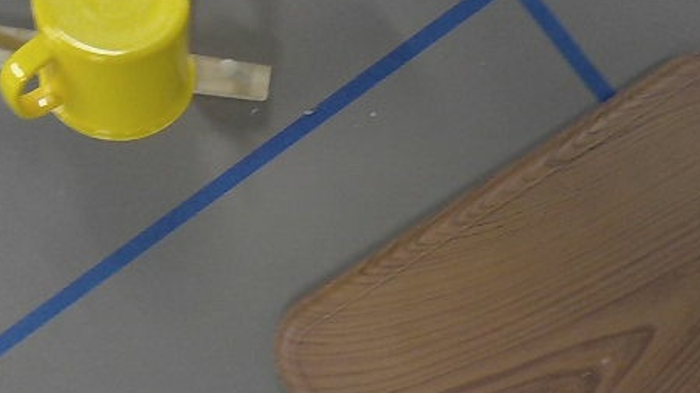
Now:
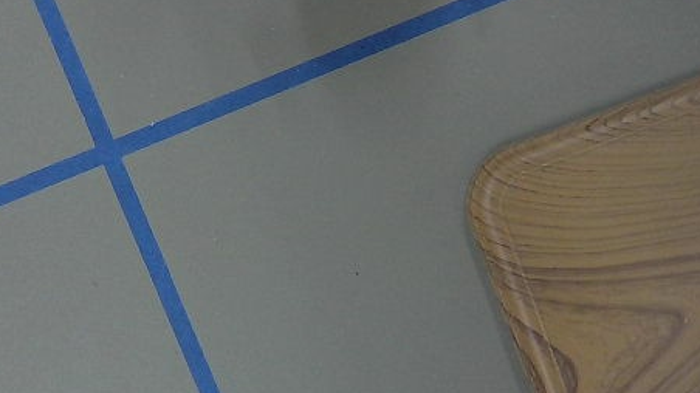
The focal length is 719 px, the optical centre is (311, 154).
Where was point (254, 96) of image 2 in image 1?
[62, 306]
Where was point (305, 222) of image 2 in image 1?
out of view
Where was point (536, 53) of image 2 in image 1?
[305, 206]
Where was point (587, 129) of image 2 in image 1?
[361, 272]
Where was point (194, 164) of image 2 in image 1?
[24, 378]
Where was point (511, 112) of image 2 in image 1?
[295, 267]
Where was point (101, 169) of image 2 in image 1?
out of view
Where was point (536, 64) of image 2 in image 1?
[308, 216]
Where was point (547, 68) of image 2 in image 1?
[319, 218]
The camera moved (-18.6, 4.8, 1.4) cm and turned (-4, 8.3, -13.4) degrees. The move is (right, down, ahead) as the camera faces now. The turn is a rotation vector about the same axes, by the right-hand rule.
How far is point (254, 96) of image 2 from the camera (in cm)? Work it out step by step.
In image 1: (62, 306)
Lens distortion: small
Without the rotation = (62, 306) rotated by (4, -8.3, 13.4) degrees = (-83, 185)
Shift in x = -83 - 254 = -337 px
Pixels from centre = -83 - 311 = -394 px
Depth = (focal length * move right - pixels from centre * move ahead) / shift = (719 * (-18.6) - (-394) * 1.4) / (-337) = (-13373.4 - (-551.6)) / (-337) = -12821.8 / (-337) = 38.0 cm
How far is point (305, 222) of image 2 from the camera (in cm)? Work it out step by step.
In image 1: out of view, so can't triangulate
Depth by eye ~ 38.3 cm
